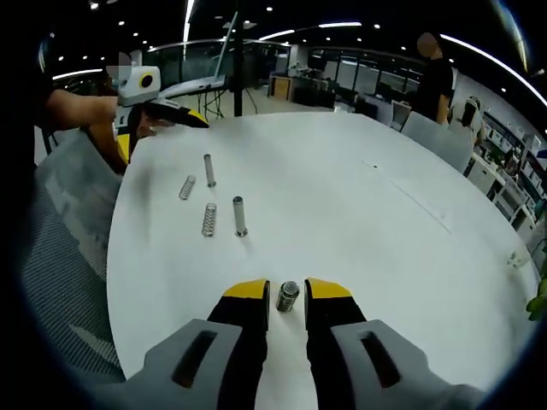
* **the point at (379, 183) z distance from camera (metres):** 0.370
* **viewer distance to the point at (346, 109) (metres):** 4.545
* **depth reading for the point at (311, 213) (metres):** 0.277
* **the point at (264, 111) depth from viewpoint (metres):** 3.545
